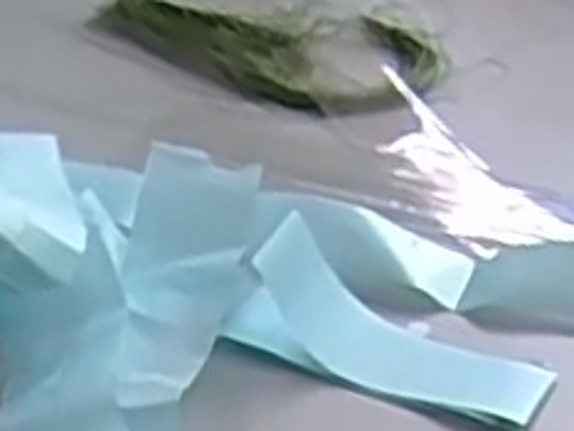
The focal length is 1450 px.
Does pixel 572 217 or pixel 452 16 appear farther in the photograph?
pixel 452 16

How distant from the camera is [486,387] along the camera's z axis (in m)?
0.460

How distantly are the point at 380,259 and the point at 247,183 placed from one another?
0.180 ft

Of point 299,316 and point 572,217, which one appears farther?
point 572,217

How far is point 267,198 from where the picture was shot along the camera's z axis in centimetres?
51.8

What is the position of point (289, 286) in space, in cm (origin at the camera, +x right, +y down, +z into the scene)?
(0.1, 2.3, 46.5)

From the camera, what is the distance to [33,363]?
0.470 m

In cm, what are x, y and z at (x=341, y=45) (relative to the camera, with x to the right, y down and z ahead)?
(2.5, -7.9, 66.8)

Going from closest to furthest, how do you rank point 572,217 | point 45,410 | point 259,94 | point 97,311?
1. point 45,410
2. point 97,311
3. point 572,217
4. point 259,94

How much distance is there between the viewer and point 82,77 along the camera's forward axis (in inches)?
25.56

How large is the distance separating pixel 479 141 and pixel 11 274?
21.9 cm

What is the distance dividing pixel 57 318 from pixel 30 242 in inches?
1.27

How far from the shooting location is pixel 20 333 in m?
0.480

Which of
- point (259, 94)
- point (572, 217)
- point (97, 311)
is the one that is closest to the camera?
point (97, 311)

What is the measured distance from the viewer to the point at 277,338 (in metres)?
0.472

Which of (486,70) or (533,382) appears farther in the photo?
(486,70)

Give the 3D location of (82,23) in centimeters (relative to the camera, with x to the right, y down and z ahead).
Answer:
(-9.7, -9.1, 69.0)

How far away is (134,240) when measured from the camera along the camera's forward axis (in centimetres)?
50.9

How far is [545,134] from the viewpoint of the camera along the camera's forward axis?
1.976ft

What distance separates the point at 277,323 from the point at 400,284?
2.21 inches

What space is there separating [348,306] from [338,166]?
11.9 cm

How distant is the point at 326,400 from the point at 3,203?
119 millimetres

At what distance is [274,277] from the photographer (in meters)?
0.463
